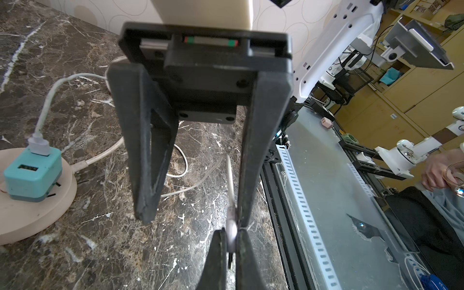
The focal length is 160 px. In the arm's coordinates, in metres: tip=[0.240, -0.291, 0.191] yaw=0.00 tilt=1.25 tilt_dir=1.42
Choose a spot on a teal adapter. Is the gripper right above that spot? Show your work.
Teal adapter: at (37, 168)
Going straight down, the gripper lands at: (175, 275)
Gap right in the picture ~ -0.164 m
Gap up in the picture ~ 0.066 m
Picture right, in the arm's axes = (cos(yaw), sin(yaw)) = (cos(0.00), sin(0.00)) = (1.000, 0.000)
Picture up, in the arm's axes = (-sin(yaw), cos(yaw)) = (0.000, 1.000)
Move = gap right * picture right + gap up * picture up = -0.164 * (1.000, 0.000) + 0.066 * (0.000, 1.000) = (-0.164, 0.066) m
Target = tip + move = (0.240, -0.291) + (-0.164, 0.066) = (0.076, -0.225) m
Length of the move = sqrt((-0.164)**2 + 0.066**2) = 0.177 m
Lined up (within 0.02 m)? 0.177 >= 0.02, so no
